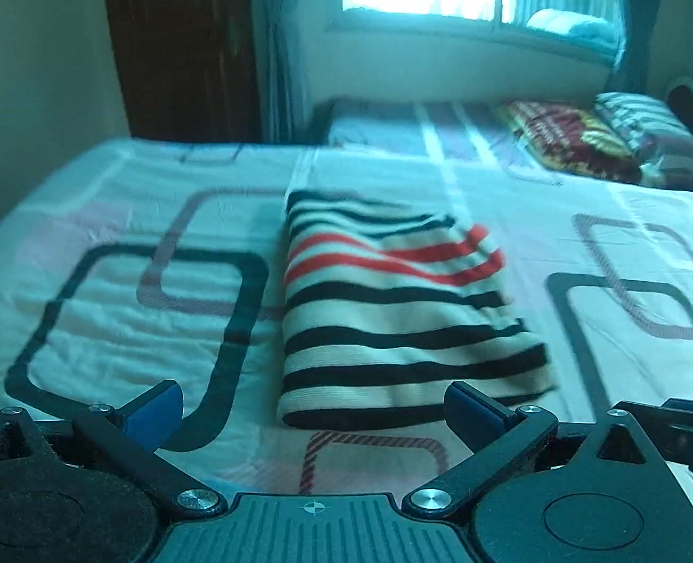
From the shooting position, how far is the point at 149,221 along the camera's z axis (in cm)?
51.5

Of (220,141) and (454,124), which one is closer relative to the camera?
(454,124)

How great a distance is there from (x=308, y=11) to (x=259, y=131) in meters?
0.722

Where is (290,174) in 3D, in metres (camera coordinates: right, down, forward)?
(-0.087, -0.169, 0.616)

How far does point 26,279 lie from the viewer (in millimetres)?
404

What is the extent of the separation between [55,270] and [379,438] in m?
0.450

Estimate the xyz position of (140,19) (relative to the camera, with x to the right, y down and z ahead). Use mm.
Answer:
(-1091, -1451, 1625)

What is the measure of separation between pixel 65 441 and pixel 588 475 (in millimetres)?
120

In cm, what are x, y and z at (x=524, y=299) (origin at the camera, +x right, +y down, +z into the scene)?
(19.9, 1.9, 41.3)

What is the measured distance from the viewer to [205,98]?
6.377 feet

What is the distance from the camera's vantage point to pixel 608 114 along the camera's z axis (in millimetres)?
1535

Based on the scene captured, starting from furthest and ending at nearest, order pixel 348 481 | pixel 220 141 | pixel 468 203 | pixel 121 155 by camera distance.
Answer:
pixel 220 141 → pixel 121 155 → pixel 468 203 → pixel 348 481

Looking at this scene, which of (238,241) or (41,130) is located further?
(41,130)

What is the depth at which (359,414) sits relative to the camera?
291 mm

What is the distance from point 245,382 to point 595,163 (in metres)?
1.539

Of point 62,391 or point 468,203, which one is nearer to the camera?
point 62,391

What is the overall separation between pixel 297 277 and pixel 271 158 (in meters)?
0.370

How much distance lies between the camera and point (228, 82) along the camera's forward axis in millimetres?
1887

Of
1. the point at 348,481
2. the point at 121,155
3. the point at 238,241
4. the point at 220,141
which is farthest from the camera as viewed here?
the point at 220,141

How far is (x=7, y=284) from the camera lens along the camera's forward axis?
0.391 meters

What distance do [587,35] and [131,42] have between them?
2.683 meters

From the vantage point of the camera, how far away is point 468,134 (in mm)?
1588

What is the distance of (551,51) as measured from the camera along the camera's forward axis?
1.661m
